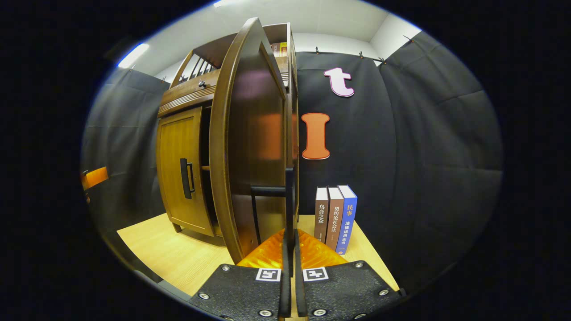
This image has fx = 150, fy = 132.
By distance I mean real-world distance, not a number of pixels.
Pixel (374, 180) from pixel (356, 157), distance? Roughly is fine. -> approx 21 centimetres
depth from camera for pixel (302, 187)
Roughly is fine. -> 85 centimetres from the camera.
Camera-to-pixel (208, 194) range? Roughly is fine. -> Close to 45 centimetres.
